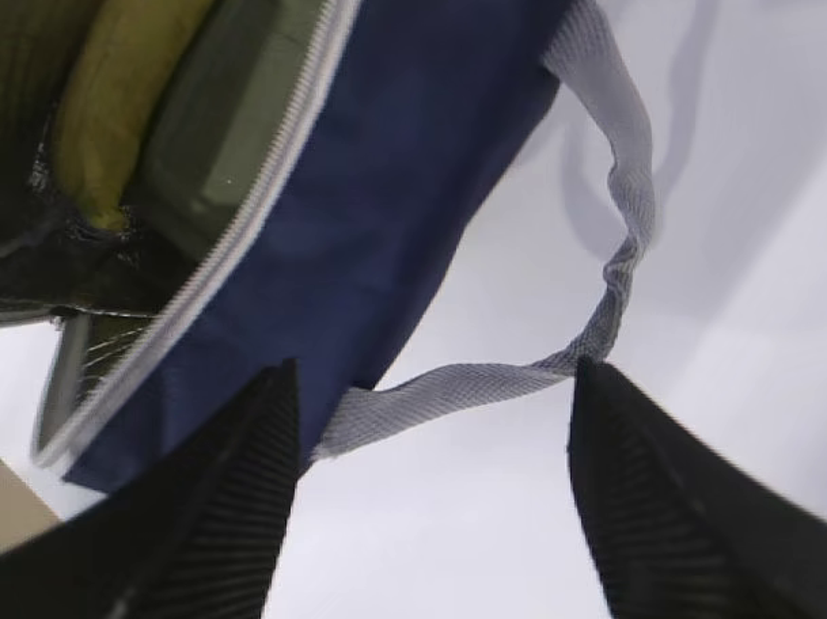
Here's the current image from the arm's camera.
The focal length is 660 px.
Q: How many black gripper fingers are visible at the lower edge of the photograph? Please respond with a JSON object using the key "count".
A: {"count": 2}
Q: distance from fingertips to the banana near x=129, y=90? No need to be exact.
A: The separation between the fingertips and the banana near x=129, y=90 measures 221 mm.
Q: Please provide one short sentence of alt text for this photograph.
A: An open navy bag with a grey fabric strap rests on a white surface.
Q: find the forward offset of the spot near x=224, y=130 from the fingertips along the approach axis
No need to be exact.
A: Looking down the gripper's axis, the fingertips are behind the spot near x=224, y=130 by 193 mm.
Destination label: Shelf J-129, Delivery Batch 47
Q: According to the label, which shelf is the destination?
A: Shelf J-129
Q: The gripper needs to line up with the spot near x=224, y=130; what side-to-side move does that take? No need to be exact.
A: The lateral move that lines the hand up with the spot near x=224, y=130 is 86 mm left.
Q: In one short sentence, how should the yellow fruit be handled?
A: It should be held gently, without squeezing, to avoid bruising it.
